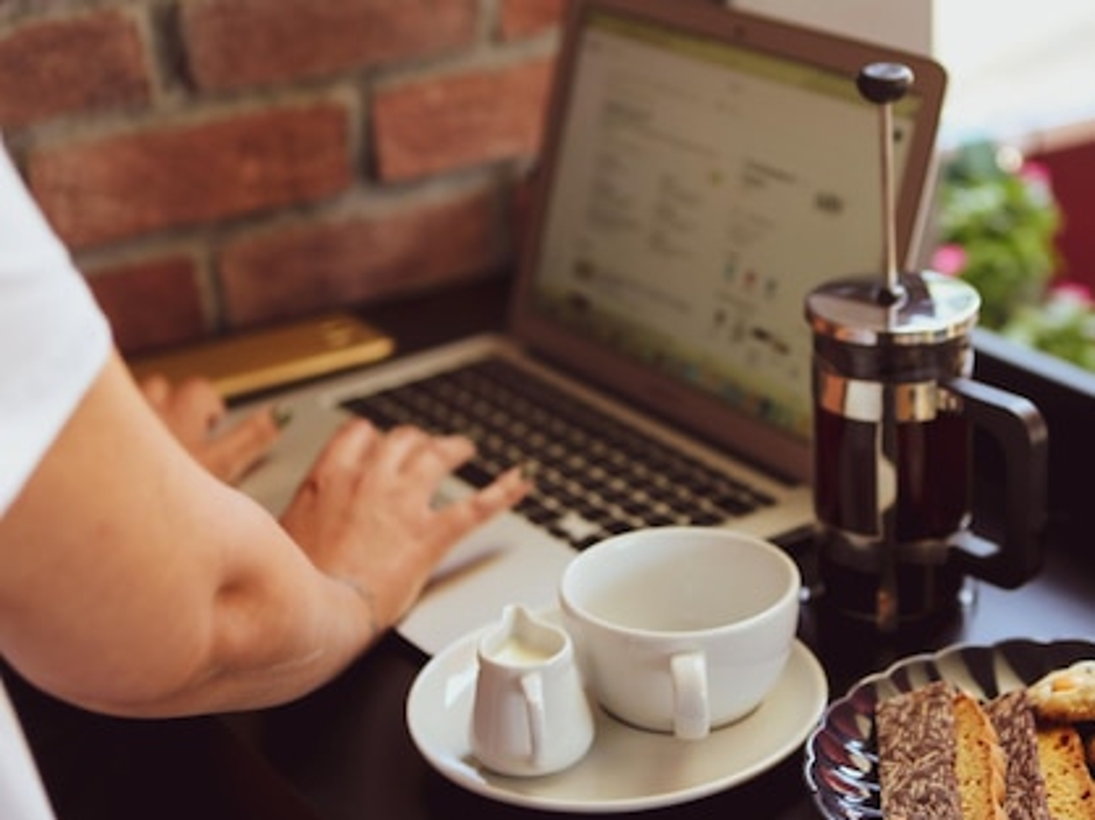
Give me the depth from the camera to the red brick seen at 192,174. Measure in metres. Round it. 1.6
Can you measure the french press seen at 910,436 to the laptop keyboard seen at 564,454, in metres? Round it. 0.3
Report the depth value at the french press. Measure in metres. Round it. 1.3
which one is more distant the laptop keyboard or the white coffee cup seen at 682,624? laptop keyboard
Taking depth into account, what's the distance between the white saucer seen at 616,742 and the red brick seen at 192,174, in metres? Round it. 0.6
